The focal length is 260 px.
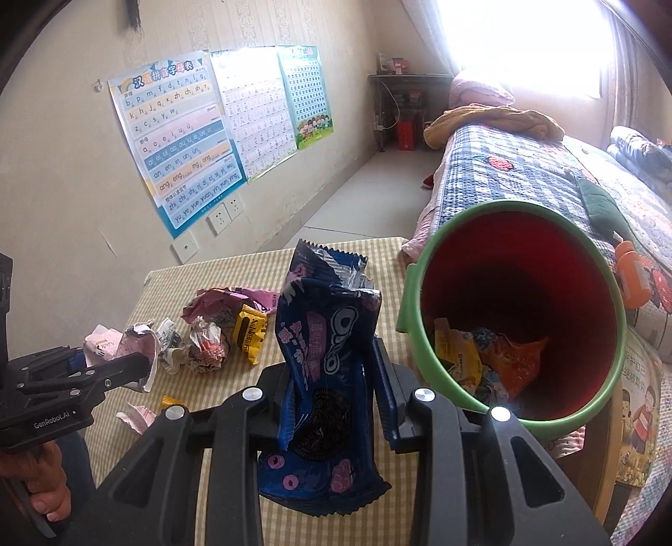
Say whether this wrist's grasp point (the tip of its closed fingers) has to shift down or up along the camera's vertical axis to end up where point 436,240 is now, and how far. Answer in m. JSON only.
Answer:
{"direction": "up", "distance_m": 0.081}

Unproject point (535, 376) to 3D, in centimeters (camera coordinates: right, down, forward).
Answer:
(29.0, 13.6, 27.5)

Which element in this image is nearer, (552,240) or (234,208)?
(552,240)

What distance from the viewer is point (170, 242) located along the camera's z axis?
723 millimetres

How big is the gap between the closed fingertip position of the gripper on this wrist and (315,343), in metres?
0.034

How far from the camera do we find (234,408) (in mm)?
71

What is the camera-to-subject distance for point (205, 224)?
83.8cm

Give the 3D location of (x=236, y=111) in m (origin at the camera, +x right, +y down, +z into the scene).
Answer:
(-0.389, -0.670, 0.787)

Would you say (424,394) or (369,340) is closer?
(424,394)

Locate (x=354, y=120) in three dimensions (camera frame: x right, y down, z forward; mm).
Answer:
(133, -1205, 1632)

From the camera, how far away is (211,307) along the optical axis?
0.317 m

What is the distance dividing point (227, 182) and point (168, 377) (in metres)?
0.797

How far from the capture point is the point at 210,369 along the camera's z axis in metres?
0.295

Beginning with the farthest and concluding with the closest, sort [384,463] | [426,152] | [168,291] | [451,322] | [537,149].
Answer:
[426,152] → [537,149] → [168,291] → [451,322] → [384,463]

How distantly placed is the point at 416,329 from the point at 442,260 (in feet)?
0.350

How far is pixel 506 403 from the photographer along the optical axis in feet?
0.888

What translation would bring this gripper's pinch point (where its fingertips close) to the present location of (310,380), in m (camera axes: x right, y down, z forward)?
(-0.012, 0.002, -0.030)

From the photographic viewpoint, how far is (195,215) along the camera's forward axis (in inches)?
31.12

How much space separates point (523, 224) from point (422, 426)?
28.9 centimetres

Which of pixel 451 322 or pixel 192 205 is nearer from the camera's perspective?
pixel 451 322

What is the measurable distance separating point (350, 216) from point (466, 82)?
139.2 centimetres

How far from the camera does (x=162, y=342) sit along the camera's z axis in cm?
31.8

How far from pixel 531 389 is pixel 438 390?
0.774ft

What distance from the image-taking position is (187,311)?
311 mm

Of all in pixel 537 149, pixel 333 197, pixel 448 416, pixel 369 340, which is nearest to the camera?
pixel 448 416

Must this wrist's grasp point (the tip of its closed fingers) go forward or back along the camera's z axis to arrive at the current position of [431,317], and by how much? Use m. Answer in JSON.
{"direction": "forward", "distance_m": 0.193}

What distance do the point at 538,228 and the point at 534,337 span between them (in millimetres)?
175
